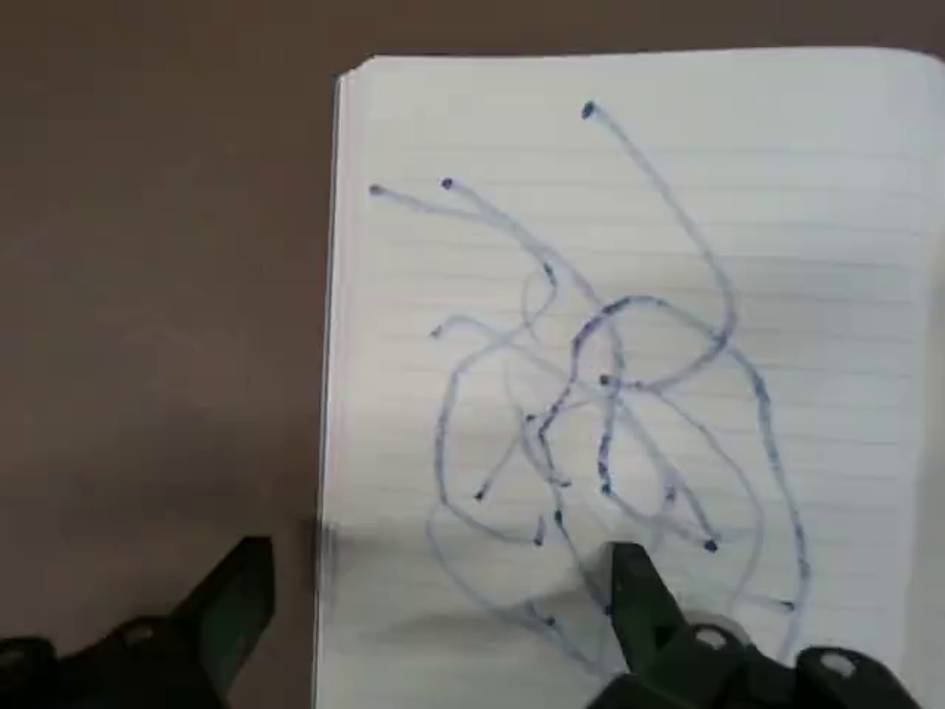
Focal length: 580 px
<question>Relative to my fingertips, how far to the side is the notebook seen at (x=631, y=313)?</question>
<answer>Right by 4.6 centimeters</answer>
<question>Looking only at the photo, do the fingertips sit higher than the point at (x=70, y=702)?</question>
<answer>Yes</answer>
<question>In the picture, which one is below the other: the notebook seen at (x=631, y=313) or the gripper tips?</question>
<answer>The gripper tips</answer>
